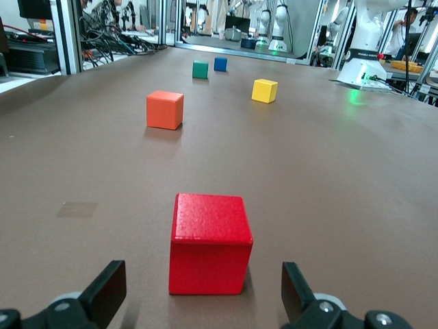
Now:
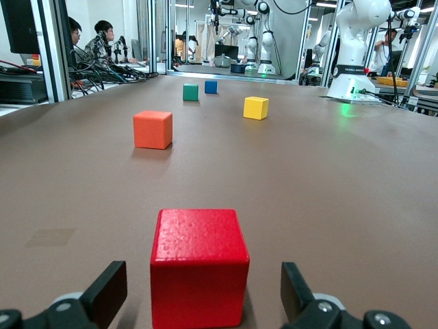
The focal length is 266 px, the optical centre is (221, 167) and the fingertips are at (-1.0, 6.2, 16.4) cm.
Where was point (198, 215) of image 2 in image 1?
[209, 200]
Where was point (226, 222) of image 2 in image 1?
[234, 208]
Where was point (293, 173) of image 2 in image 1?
[297, 162]
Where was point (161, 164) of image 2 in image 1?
[172, 145]
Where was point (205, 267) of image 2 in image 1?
[215, 246]
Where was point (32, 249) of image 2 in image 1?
[62, 219]
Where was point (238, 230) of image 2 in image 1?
[244, 216]
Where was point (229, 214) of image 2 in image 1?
[237, 201]
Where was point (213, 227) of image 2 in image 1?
[223, 212]
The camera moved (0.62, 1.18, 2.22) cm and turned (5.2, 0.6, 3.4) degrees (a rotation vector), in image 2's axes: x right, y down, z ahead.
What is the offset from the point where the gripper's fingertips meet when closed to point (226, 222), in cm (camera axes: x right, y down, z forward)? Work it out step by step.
In image 1: (234, 208)
Lens distortion: small, but there's too little parallax to triangulate reliably
Depth ≈ 15.7 cm
Right of the camera = (x − centre x) × depth / focal length = (226 − 221) × 15.7 / 266 = 0.3 cm
Down from the camera = (y − centre y) × depth / focal length = (222 − 167) × 15.7 / 266 = 3.2 cm
Offset = (right, down, depth) − fingertips = (0.3, 3.2, 15.7) − (-1.0, 6.2, 16.4) = (1.3, -3.0, -0.7) cm
Between the fingers? no
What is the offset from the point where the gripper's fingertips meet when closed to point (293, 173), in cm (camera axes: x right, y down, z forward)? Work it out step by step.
In image 1: (297, 162)
Lens distortion: small
Corrected for the turn = (297, 162) rotated by (-5.2, -0.6, -3.4) degrees = (294, 182)
Shift in y = 182 − 173 = 9 px, too small to triangulate
Depth ≈ 36.0 cm
Right of the camera ≈ 9.9 cm
Down from the camera ≈ 0.9 cm
Offset = (right, down, depth) − fingertips = (9.9, 0.9, 36.0) − (-1.0, 6.2, 16.4) = (10.9, -5.3, 19.6) cm
Between the fingers? no
